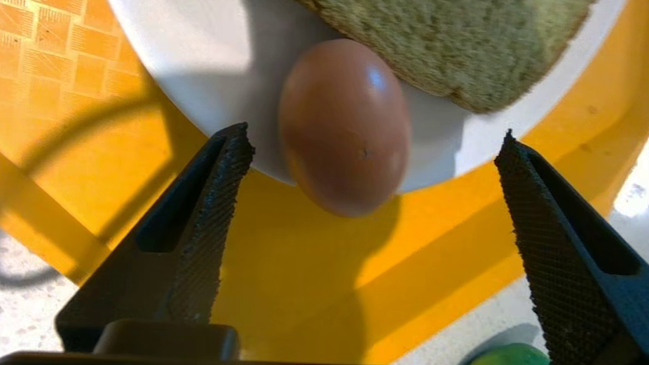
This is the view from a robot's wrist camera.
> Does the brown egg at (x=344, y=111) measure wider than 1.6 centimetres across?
Yep.
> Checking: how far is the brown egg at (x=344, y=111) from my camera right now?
Looks like 108 millimetres.
